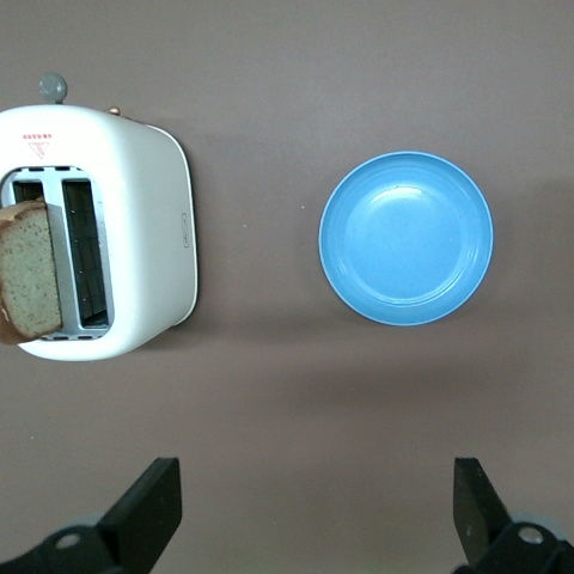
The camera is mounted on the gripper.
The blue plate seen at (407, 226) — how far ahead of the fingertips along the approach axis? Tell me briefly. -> 39.1 cm in the pointing direction.
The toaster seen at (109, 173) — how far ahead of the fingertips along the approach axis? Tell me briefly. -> 23.5 cm in the pointing direction.
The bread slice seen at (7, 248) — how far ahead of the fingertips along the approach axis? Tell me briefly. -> 18.7 cm in the pointing direction.
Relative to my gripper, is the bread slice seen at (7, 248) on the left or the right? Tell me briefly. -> The answer is left.
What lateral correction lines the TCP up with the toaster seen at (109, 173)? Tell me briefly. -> About 19.1 cm to the left, I think.
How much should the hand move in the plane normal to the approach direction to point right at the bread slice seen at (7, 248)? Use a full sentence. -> The gripper should go 24.5 cm to the left and 7.9 cm up.
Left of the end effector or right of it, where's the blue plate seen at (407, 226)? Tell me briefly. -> Hmm, right.
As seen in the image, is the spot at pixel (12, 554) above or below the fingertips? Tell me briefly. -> The spot at pixel (12, 554) appears below the fingertips in the image.
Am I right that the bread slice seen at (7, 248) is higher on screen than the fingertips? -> Yes.
